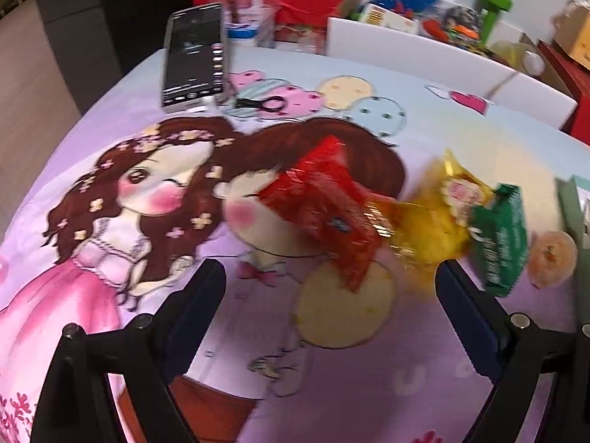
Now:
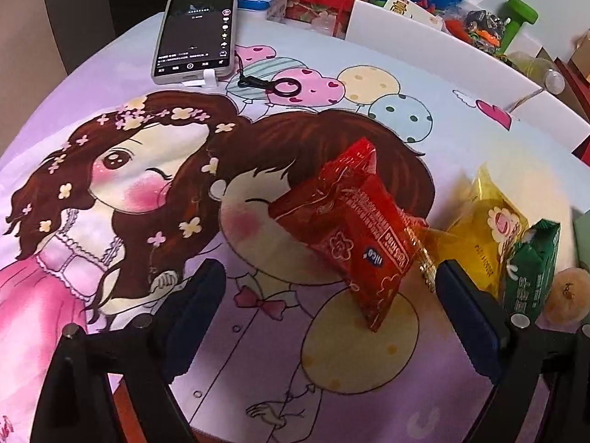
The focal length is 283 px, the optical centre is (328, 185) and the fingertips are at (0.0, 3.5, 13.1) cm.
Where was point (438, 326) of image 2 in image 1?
[414, 290]
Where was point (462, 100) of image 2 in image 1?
[435, 93]
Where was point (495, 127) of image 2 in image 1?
[469, 113]
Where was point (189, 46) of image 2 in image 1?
[189, 78]
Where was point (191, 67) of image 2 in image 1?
[193, 96]
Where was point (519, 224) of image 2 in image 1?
[479, 191]
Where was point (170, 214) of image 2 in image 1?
[185, 212]
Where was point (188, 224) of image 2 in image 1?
[198, 218]
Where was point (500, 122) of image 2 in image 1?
[474, 108]
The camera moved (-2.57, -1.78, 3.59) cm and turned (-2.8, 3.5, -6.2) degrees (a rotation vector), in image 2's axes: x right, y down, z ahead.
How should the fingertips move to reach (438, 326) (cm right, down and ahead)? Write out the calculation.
Match in image 1: (414, 290)
Lens distortion: too large to triangulate
Depth by eye ~ 14.4 cm
Right of the camera ~ 6.5 cm
Down from the camera ~ 8.3 cm
Offset = (right, down, depth) - fingertips = (6.5, 8.3, 14.4) - (0.0, 3.5, 13.1) = (6.5, 4.8, 1.3) cm
Between the fingers? no
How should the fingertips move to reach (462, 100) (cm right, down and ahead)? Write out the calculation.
Match in image 1: (435, 93)
Lens distortion: too large to triangulate
Depth by eye ~ 27.6 cm
Right of the camera ~ 14.7 cm
Down from the camera ~ -9.4 cm
Offset = (right, down, depth) - fingertips = (14.7, -9.4, 27.6) - (0.0, 3.5, 13.1) = (14.7, -12.9, 14.5) cm
Between the fingers? no
